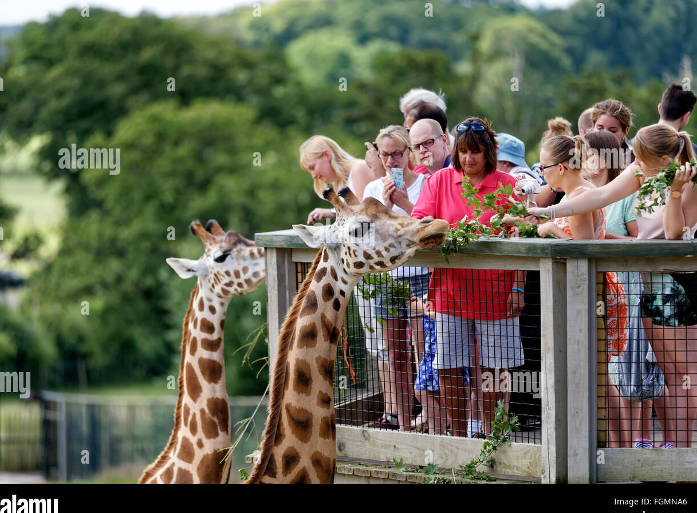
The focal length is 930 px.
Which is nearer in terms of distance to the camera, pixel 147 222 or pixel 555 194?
pixel 555 194

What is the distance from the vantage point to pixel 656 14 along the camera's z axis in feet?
183

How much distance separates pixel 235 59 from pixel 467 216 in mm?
39313

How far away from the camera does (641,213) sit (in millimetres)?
5765

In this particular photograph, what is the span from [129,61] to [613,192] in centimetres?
3865

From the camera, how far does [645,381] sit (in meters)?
5.61

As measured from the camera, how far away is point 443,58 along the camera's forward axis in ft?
147

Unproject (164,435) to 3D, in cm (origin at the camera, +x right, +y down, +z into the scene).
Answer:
(-503, 487, 2520)

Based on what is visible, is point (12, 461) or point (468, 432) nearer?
point (468, 432)

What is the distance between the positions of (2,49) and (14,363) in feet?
55.5

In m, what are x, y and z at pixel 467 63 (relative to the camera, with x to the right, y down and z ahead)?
(8.16, -13.22, 63.54)

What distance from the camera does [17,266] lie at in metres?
43.0

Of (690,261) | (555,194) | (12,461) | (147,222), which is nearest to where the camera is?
(690,261)

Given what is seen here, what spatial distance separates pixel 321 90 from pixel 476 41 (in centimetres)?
884

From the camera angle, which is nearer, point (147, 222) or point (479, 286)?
point (479, 286)

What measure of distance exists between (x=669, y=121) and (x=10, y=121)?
38756 mm

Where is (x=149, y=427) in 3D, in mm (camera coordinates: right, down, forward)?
(-5454, 4684, 25372)

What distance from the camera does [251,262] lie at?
7.05 m

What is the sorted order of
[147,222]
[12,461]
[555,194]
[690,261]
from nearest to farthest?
[690,261]
[555,194]
[12,461]
[147,222]

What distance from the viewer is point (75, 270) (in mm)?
35225

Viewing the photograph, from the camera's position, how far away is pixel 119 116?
41.1 meters

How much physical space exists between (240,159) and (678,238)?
94.8ft

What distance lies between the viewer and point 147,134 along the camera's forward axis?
111 feet
